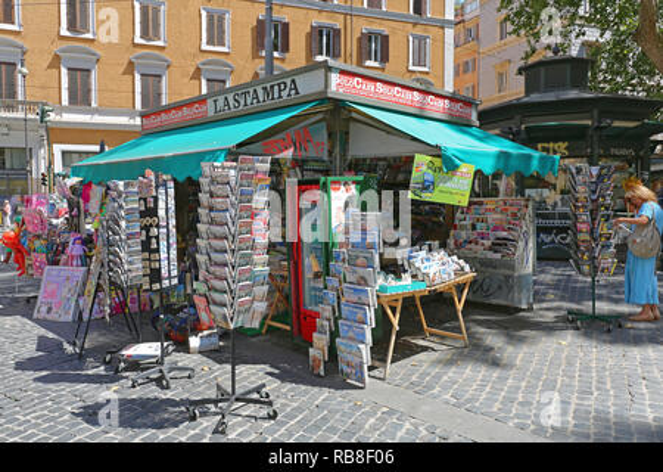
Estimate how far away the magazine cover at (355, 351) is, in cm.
455.1
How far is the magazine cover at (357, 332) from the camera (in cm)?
456.2
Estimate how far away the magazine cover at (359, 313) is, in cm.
454.7
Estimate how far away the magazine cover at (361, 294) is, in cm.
452.3
